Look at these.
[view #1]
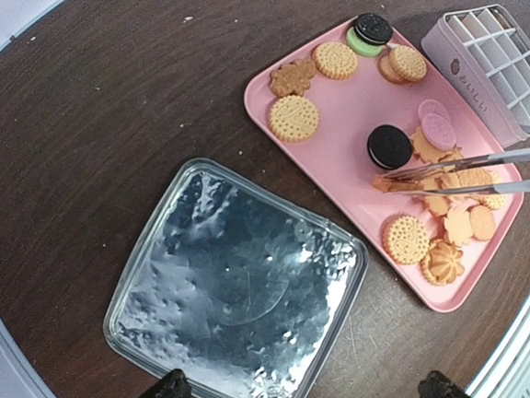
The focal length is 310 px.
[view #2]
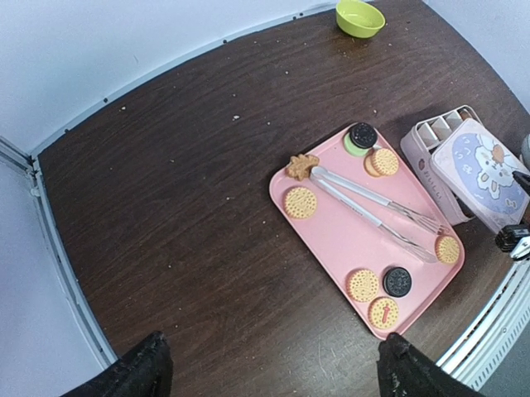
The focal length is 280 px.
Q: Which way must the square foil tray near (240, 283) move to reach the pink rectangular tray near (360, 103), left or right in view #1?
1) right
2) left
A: 1)
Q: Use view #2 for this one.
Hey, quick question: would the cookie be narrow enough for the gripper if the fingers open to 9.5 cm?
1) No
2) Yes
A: 2)
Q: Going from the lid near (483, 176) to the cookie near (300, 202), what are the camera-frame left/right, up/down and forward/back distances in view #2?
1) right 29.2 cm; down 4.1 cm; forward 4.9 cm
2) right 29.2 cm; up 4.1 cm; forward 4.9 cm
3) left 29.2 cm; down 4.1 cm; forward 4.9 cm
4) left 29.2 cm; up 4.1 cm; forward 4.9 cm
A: 3)
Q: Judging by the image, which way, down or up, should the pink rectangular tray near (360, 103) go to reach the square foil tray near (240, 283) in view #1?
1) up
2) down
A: 2)
